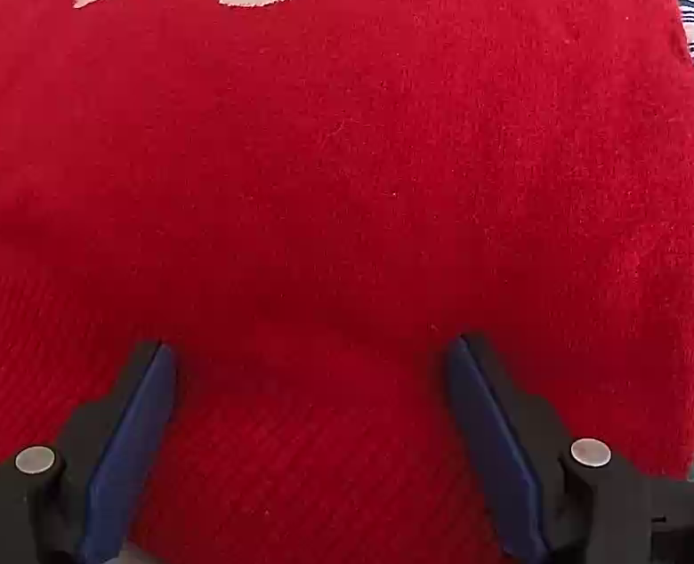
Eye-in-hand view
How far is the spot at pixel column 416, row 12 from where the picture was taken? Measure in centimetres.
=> 14.2 cm
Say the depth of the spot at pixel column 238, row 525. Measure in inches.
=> 3.3 in
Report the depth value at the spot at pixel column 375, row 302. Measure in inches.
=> 3.8 in
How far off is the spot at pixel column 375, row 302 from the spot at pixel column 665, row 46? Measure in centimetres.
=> 10.9 cm
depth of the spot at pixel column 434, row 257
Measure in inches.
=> 3.8 in
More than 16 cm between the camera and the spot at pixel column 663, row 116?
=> nope
